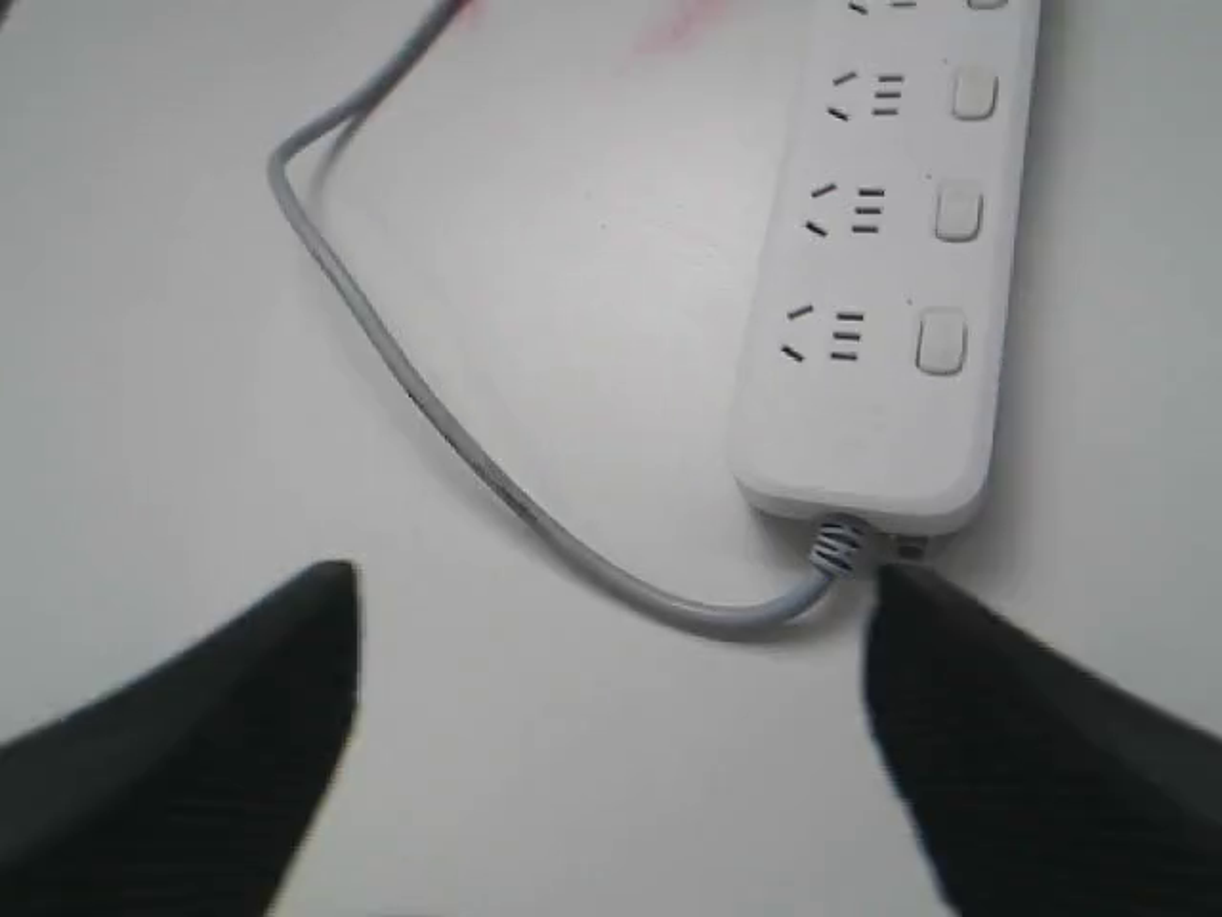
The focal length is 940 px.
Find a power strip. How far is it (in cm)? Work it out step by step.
Location: (871, 358)
Opposite edges: (767, 245), (1010, 272)
Size in the image = sqrt((1010 - 767)^2 + (272 - 245)^2) = 244 px
Physical size: about 6.8 cm
Distance from the camera = focal length * physical size / size in the image = 940 * 6.8 / 244 = 26.2 cm
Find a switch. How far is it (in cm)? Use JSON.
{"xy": [944, 325], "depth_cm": 25.8}
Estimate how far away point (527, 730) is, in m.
0.29
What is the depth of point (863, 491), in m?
0.25
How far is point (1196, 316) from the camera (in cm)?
27.4
